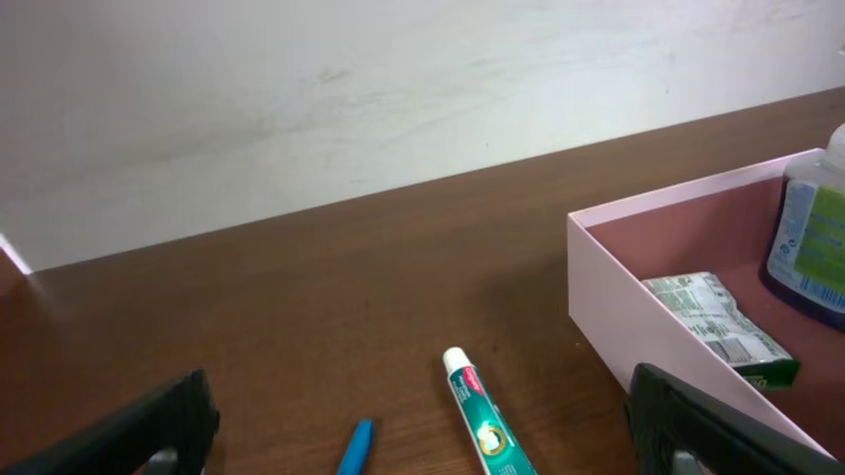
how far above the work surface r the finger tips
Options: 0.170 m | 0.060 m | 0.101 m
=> 0.170 m
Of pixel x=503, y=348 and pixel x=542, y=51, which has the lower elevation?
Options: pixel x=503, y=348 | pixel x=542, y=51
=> pixel x=503, y=348
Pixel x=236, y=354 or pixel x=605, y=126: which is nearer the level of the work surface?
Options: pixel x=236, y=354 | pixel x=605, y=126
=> pixel x=236, y=354
